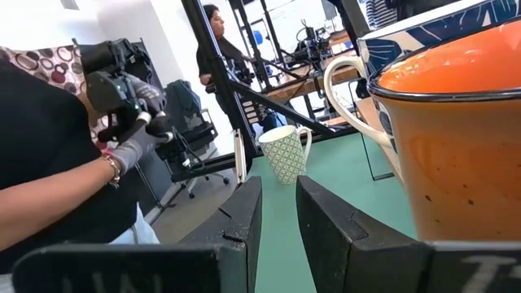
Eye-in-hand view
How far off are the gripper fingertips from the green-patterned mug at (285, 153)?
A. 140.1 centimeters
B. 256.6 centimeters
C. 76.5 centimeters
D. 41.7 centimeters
D
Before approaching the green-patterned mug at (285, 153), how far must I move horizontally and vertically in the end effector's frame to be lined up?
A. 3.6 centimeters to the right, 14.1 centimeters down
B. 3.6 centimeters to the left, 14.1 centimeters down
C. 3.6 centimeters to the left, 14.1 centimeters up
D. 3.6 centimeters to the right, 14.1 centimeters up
A
